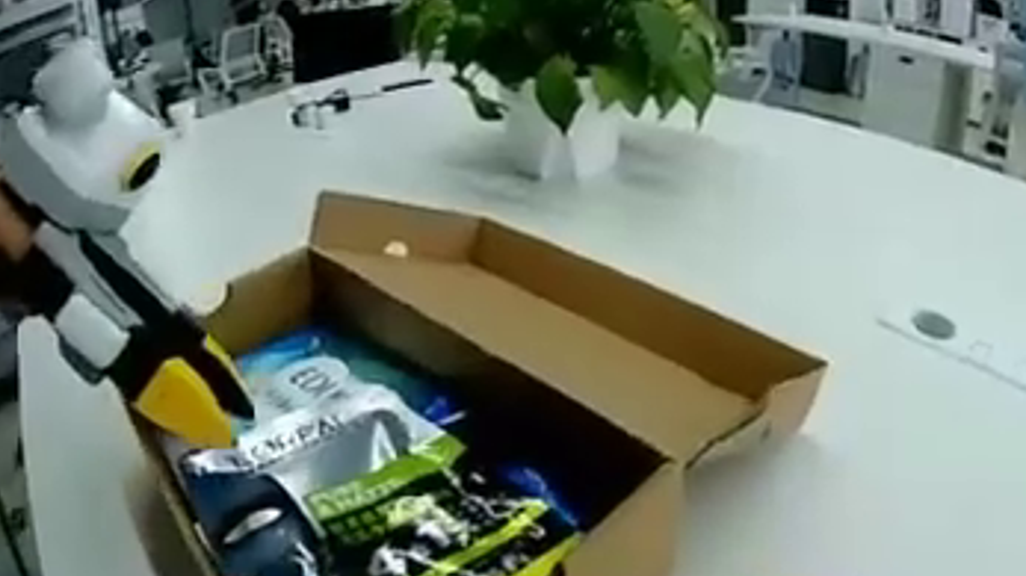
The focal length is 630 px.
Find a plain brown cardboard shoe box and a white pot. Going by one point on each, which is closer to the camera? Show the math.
Plain brown cardboard shoe box: at (628, 385), depth ≈ 34.0 cm
White pot: at (548, 155), depth ≈ 70.0 cm
Compare the depths: 34.0 < 70.0
Answer: plain brown cardboard shoe box
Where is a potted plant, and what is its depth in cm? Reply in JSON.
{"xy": [586, 31], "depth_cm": 58.1}
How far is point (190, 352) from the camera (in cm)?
28.8
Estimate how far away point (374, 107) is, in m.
1.170
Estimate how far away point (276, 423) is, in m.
0.292
